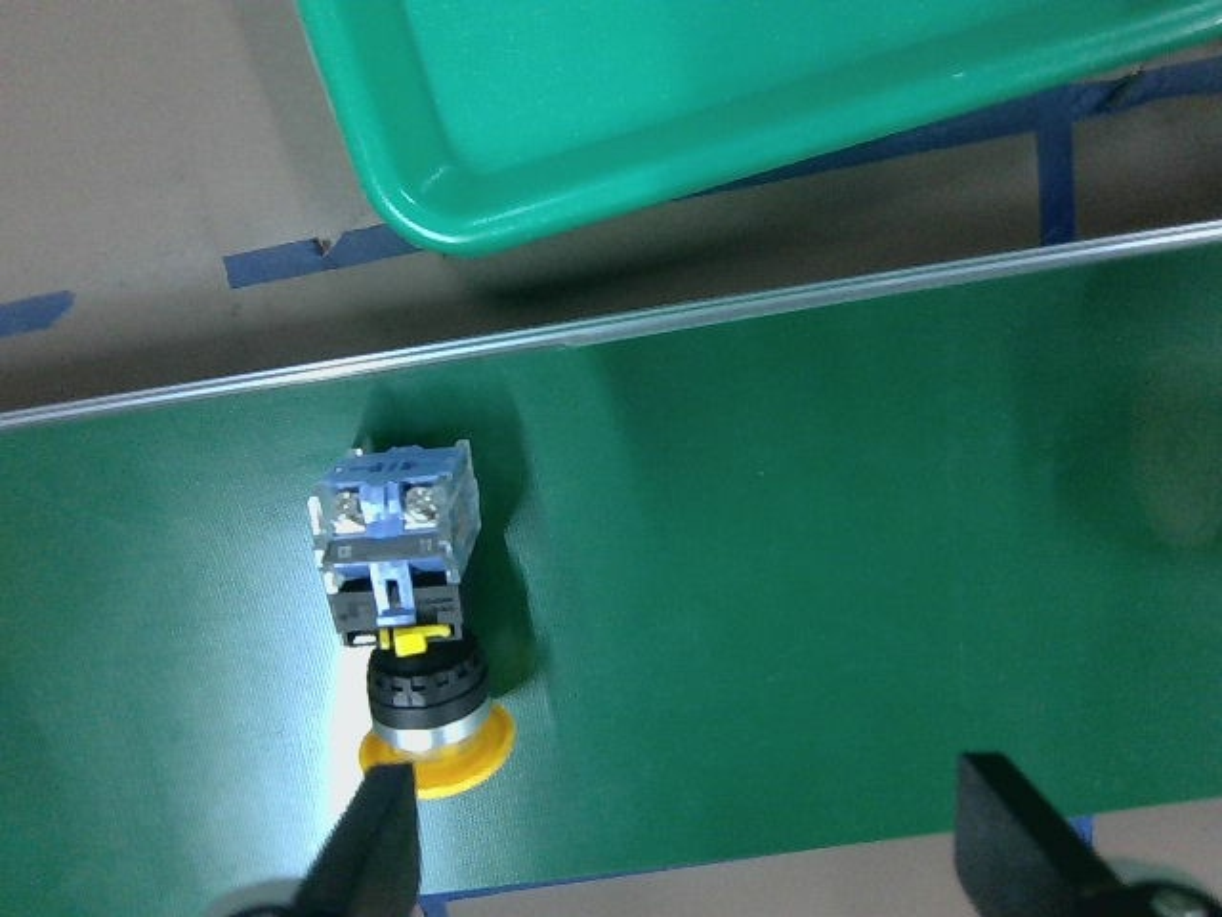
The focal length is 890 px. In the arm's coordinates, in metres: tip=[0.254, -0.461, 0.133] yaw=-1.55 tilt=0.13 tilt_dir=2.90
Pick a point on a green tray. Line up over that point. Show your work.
Green tray: at (503, 123)
Going straight down, the gripper lands at: (670, 624)
Offset right in the image ≈ -0.046 m
Offset up in the image ≈ 0.129 m
Image right, in the arm's axes = (cos(yaw), sin(yaw)) = (cos(-1.55), sin(-1.55)) = (0.021, -1.000)
Image up, in the arm's axes = (-sin(yaw), cos(yaw)) = (1.000, 0.021)
Move = offset right · image right + offset up · image up = -0.046 · (0.021, -1.000) + 0.129 · (1.000, 0.021) = (0.128, 0.049) m
Goal = tip + move = (0.254, -0.461) + (0.128, 0.049) = (0.382, -0.412) m
Length of the move = √(0.128² + 0.049²) = 0.137 m
Lined up to begin with (within 0.02 m)? 0.137 ≥ 0.02, so no
